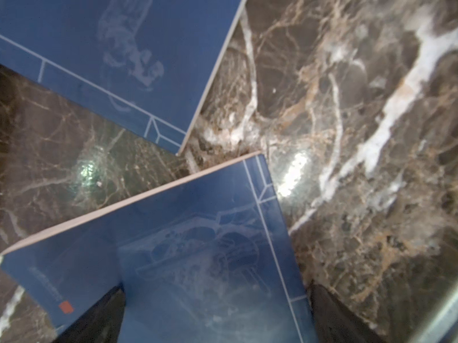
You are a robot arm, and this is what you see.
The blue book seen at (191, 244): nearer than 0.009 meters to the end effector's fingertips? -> No
